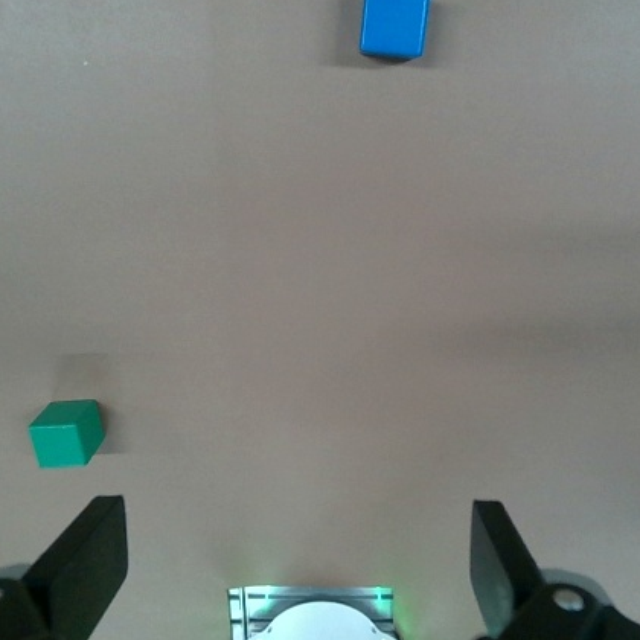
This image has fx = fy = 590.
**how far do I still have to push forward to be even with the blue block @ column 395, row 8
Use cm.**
31.5 cm.

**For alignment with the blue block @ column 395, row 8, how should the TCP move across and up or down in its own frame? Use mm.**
You'd move 53 mm right and 249 mm up.

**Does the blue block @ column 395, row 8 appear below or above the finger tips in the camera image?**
In the camera image, the blue block @ column 395, row 8 is above the finger tips.

